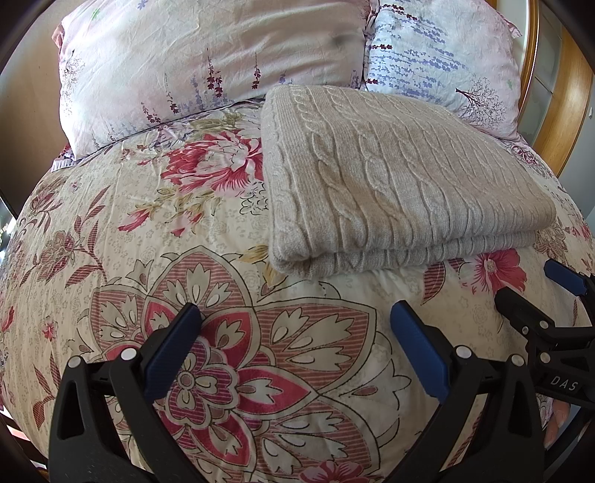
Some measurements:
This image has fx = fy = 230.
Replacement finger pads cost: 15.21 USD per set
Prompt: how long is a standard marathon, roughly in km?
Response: About 42.2 km

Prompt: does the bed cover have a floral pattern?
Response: Yes, it has a floral pattern.

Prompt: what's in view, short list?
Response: Bed, pillows, folded cable-knit item, gripper fingers

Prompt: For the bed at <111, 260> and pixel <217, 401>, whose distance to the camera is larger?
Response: Of the pair the bed at <111, 260> and pixel <217, 401>, the one farther out is the bed at <111, 260>.

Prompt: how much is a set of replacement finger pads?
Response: A set costs 15.21 USD.

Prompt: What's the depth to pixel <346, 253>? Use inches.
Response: The z-distance from the camera to pixel <346, 253> is 4.4 inches.

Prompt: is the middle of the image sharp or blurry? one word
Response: Sharp

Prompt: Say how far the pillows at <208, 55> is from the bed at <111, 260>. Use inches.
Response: The actual distance between the pillows at <208, 55> and the bed at <111, 260> is close to 10.0 inches.

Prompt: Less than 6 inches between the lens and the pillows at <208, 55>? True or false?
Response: False.

